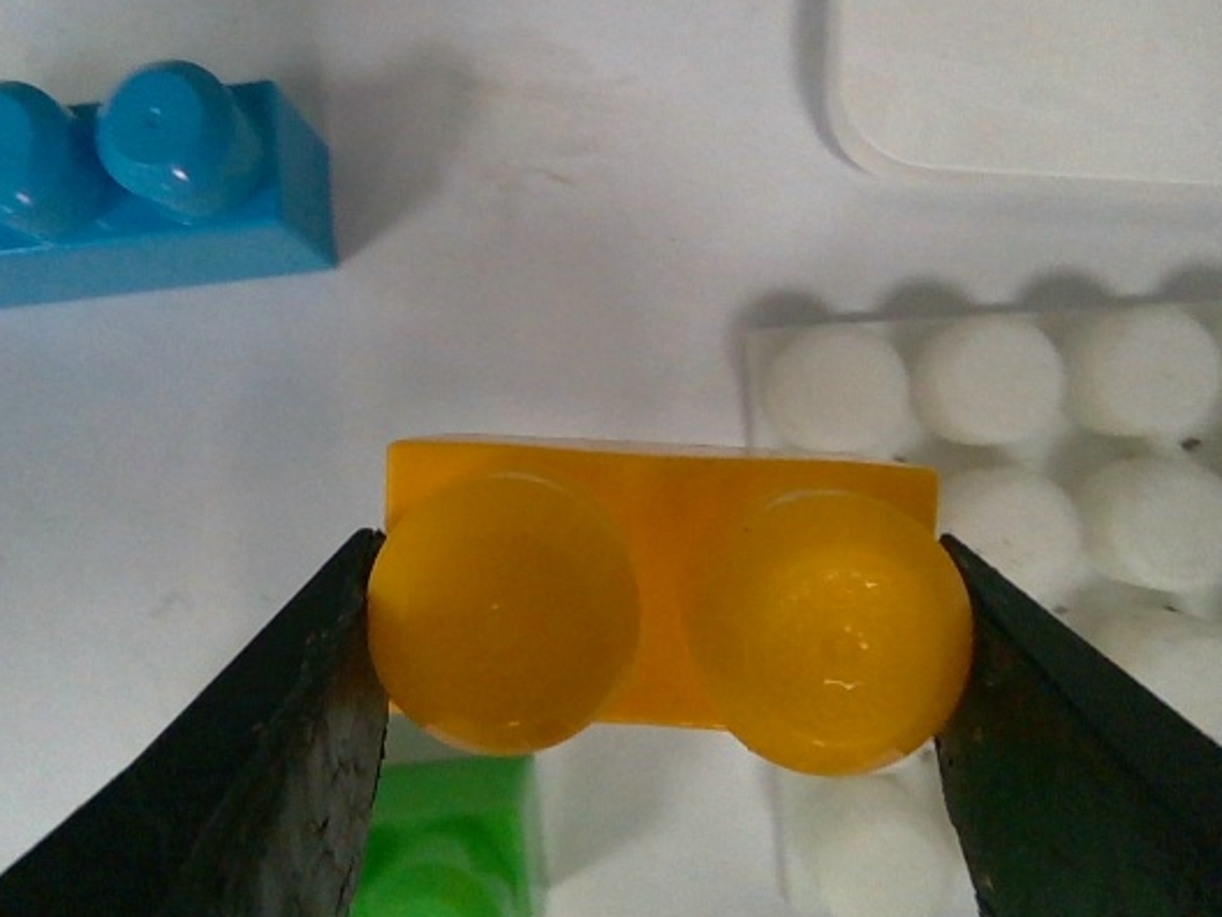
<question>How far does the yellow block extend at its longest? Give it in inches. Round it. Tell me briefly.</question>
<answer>Estimated 2 inches.</answer>
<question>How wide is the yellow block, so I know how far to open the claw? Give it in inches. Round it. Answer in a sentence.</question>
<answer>It's about 1 inch across.</answer>
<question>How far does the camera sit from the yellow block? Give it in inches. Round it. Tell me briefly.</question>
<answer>Estimated at 3 inches.</answer>
